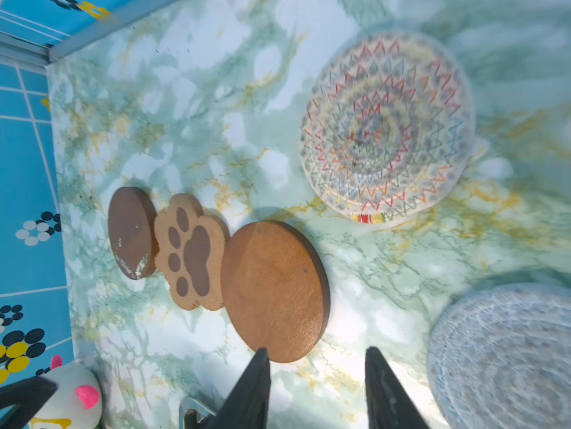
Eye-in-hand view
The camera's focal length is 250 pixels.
Question: If a grasp were aimed at the exact centre of this view, on which side of the grey-blue coaster at x=544, y=363 would the gripper close, right or left?
Answer: Left

Question: In a top-bottom mirrored copy of this photo, which side shows the grey-blue coaster at x=544, y=363, right or left?
Answer: Right

